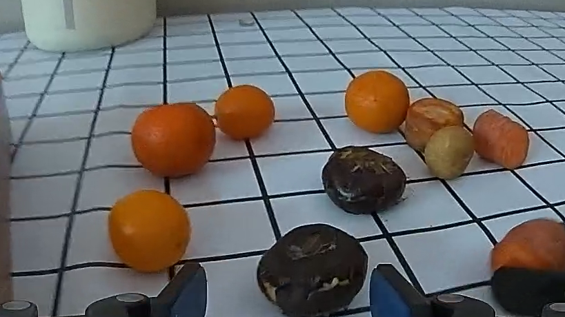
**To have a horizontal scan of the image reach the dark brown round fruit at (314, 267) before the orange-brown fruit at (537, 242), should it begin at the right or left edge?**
Left.

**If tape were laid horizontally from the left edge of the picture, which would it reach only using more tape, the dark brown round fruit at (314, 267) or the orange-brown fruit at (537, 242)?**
The orange-brown fruit.

